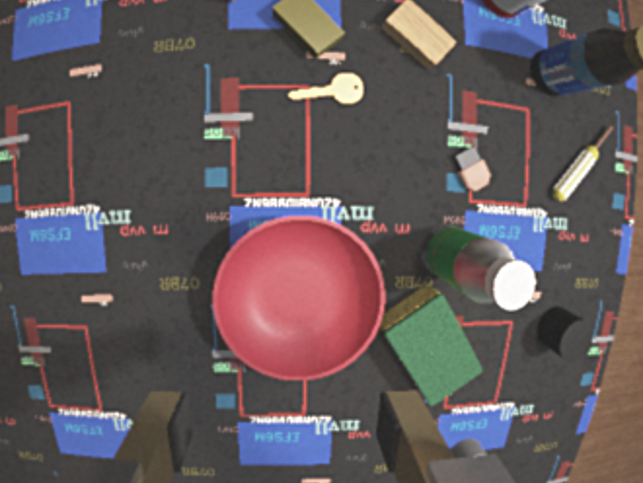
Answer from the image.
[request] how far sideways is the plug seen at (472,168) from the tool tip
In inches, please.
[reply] right by 6.0 in
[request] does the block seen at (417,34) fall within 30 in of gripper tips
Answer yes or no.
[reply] yes
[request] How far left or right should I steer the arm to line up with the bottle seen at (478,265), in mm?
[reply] right by 124 mm
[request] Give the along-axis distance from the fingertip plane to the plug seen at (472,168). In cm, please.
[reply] around 18.1 cm
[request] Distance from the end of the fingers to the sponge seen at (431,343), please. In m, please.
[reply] around 0.200 m
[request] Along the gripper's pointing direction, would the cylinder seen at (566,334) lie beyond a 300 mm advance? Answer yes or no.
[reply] no
